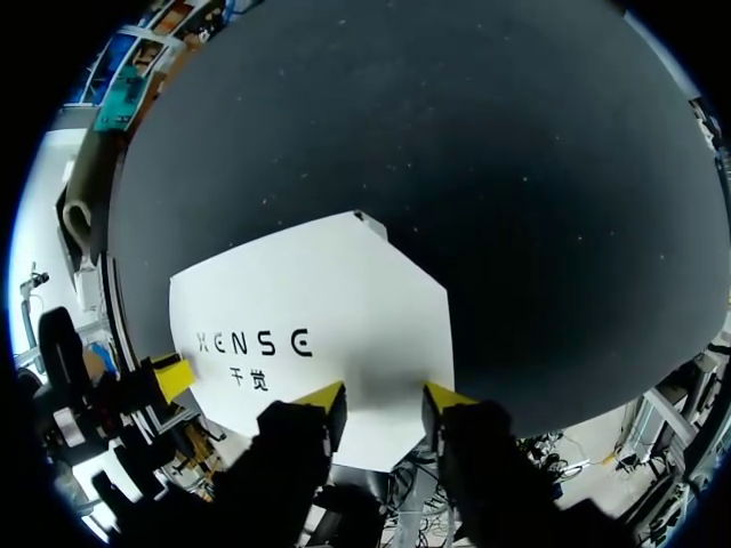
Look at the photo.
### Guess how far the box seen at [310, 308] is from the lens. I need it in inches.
Approximately 4.7 in.

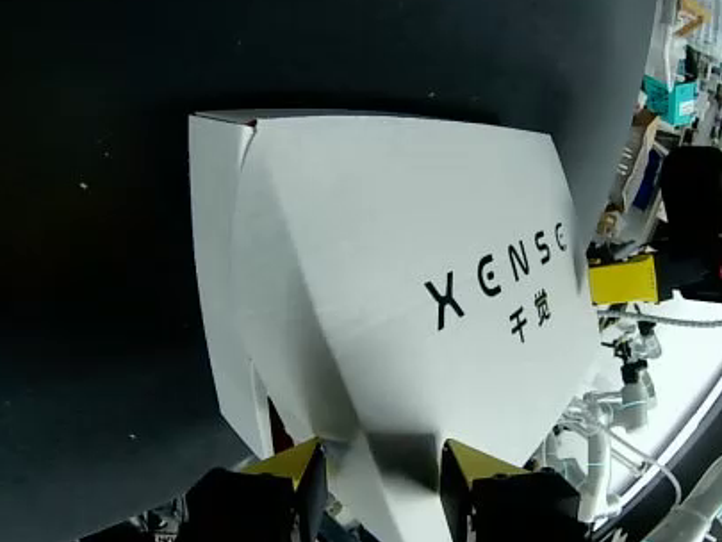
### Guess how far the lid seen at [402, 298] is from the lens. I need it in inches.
Approximately 4.0 in.

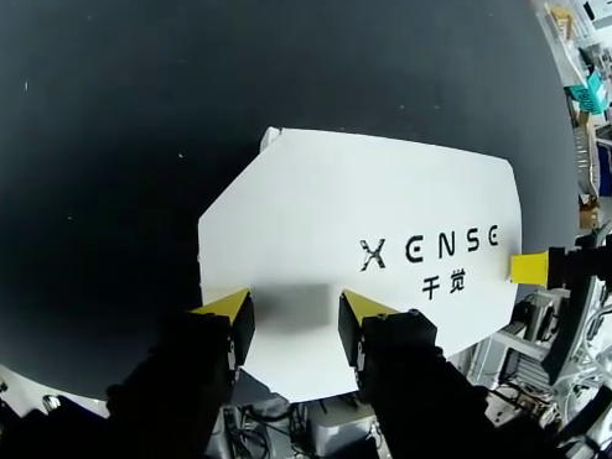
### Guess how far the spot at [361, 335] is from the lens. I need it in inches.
Approximately 3.4 in.

